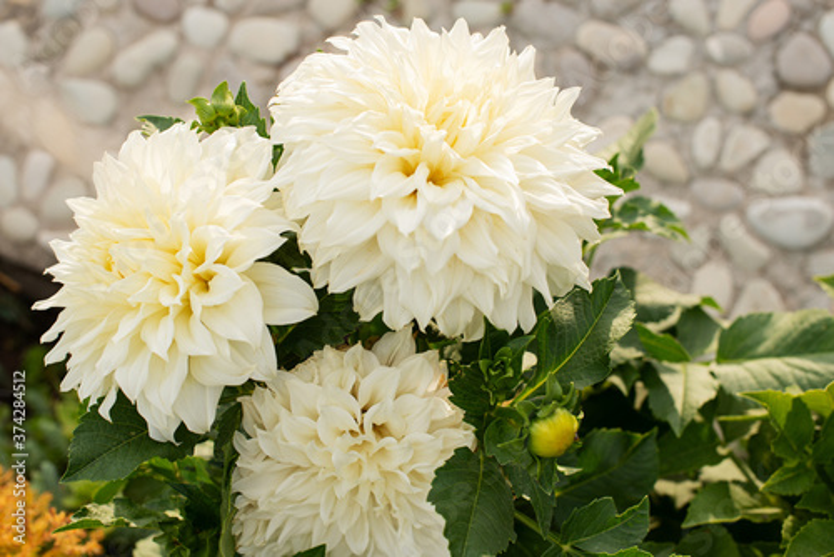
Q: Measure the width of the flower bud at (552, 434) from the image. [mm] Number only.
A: 32
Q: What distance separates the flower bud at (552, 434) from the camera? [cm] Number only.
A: 68.6
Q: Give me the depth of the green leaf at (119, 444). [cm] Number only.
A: 73.5
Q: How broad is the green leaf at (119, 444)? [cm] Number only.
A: 5.1
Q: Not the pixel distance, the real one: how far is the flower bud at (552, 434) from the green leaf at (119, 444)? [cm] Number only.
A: 26.4
